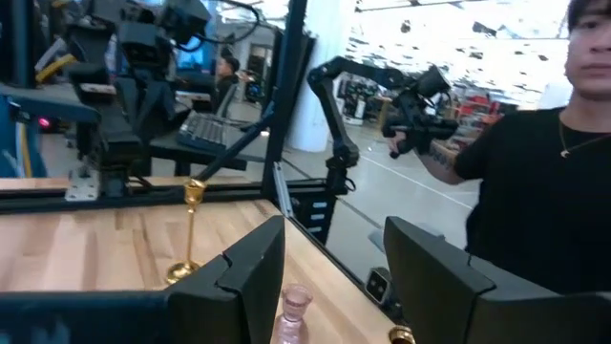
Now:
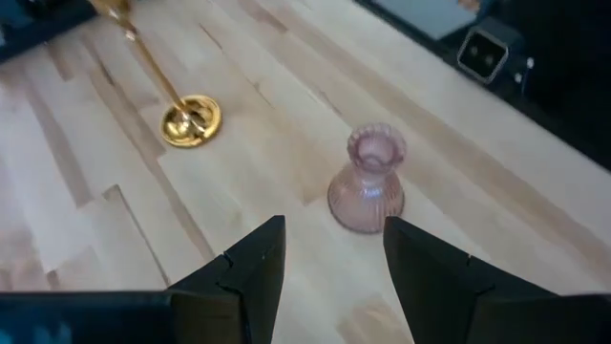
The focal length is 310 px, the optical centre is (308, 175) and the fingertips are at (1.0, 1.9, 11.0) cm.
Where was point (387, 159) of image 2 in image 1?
[301, 301]
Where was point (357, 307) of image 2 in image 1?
out of view
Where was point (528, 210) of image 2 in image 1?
out of view
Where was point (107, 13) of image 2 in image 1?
[188, 198]
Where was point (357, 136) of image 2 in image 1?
[287, 290]
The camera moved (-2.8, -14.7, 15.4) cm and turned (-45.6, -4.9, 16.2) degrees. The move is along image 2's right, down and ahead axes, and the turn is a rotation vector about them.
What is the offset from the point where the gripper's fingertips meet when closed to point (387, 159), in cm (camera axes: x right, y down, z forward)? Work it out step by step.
Same point in image 1: (301, 301)
Lens distortion: small
Without the rotation = (301, 301) rotated by (45.6, 4.9, -16.2) degrees = (328, 36)
Parallax in y = 36 - 159 = -123 px
Pixels from centre = 36 - 175 = -139 px
Depth = (focal length * move down - pixels from centre * move ahead) / parallax = (310 * (-14.7) - (-139) * 15.4) / (-123) = (-4557 - (-2140.6)) / (-123) = -2416.4 / (-123) = 19.6 cm
Right of the camera = (x - centre x) * depth / focal length = (387 - 308) * 19.6 / 310 = 5.0 cm
Down from the camera = (y - centre y) * depth / focal length = (159 - 175) * 19.6 / 310 = -1.0 cm
From the fingertips = (right, down, depth) - fingertips = (5.0, -1.0, 19.6) - (1.0, 1.9, 11.0) = (4.0, -2.9, 8.6) cm
Between the fingers? no
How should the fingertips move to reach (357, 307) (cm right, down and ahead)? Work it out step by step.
Same point in image 1: out of view, so can't triangulate
Estimated depth ≈ 24.1 cm
Right of the camera = (x - centre x) * depth / focal length = (357 - 308) * 24.1 / 310 = 3.8 cm
Down from the camera = (y - centre y) * depth / focal length = (307 - 175) * 24.1 / 310 = 10.3 cm
From the fingertips = (right, down, depth) - fingertips = (3.8, 10.3, 24.1) - (1.0, 1.9, 11.0) = (2.8, 8.4, 13.1) cm
Between the fingers? no
